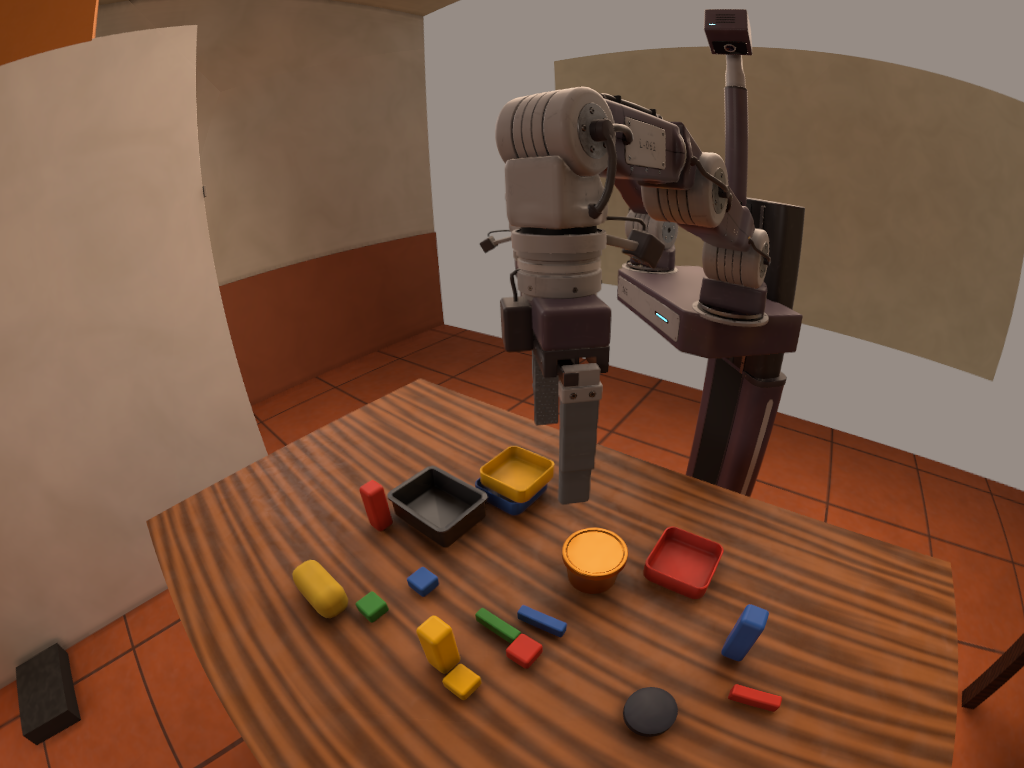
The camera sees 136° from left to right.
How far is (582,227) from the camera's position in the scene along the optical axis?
0.28m

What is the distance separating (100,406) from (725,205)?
5.883ft

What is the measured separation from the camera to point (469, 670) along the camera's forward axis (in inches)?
16.73

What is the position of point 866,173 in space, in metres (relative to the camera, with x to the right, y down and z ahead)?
(3.520, -2.090, 2.900)

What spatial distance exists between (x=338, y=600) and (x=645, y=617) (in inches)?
16.10

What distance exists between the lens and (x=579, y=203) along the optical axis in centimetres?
27.0

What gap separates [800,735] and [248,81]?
3.64 m

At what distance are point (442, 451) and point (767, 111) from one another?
186.35 inches

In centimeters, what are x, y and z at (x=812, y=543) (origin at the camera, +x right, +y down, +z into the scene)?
(49.8, 26.4, 56.1)

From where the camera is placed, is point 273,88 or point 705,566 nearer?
point 705,566

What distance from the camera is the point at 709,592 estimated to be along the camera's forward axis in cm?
51.8

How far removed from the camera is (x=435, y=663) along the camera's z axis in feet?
1.40

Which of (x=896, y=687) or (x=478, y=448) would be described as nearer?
(x=896, y=687)

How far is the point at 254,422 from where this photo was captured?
5.080 feet

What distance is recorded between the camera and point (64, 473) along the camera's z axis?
90.5 cm

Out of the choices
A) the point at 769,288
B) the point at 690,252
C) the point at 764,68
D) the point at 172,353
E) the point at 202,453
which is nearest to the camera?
the point at 769,288

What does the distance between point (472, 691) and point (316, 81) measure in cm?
352.5

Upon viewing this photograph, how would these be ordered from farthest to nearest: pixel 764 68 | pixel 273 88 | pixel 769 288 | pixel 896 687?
pixel 764 68 > pixel 273 88 > pixel 769 288 > pixel 896 687

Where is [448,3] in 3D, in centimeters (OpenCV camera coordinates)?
(-52.9, -316.9, 258.6)

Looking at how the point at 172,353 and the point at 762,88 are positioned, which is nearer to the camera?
the point at 172,353

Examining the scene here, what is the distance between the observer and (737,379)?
3.121ft

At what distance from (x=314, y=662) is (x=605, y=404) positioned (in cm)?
234.7

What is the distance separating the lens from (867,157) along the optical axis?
282.2cm
